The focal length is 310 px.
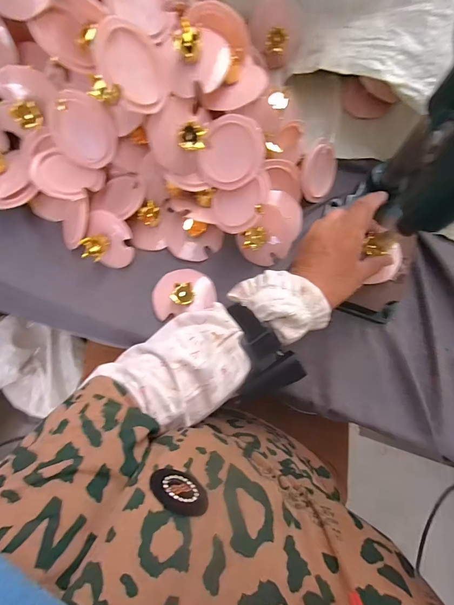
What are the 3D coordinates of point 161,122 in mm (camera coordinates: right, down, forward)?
(-70, -190, 327)

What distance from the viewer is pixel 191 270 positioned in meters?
0.393

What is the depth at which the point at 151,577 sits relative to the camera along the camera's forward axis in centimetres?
15.5

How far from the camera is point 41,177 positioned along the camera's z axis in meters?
0.354

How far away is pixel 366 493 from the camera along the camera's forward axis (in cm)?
102.2

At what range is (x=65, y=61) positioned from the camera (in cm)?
30.8

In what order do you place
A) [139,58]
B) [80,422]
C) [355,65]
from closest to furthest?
1. [80,422]
2. [139,58]
3. [355,65]

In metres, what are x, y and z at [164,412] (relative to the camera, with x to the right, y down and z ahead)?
(-0.054, 0.096, 0.268)

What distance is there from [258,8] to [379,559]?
619 millimetres

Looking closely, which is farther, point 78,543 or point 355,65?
point 355,65

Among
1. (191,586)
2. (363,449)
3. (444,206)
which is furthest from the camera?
(363,449)

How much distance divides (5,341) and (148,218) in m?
0.402

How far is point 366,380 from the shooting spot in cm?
38.2

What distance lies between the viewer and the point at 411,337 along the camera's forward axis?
39.3 centimetres

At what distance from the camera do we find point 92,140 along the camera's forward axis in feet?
1.140

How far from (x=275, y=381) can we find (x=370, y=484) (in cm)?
96.9

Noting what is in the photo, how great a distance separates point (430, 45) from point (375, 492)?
115.8 centimetres

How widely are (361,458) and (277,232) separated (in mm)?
1014

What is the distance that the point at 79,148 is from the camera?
35.7 centimetres

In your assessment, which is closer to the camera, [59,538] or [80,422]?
[59,538]

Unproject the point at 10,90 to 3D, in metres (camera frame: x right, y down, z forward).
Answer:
(-0.263, -0.258, 0.376)

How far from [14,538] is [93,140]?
1.180ft

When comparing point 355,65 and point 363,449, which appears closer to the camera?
point 355,65
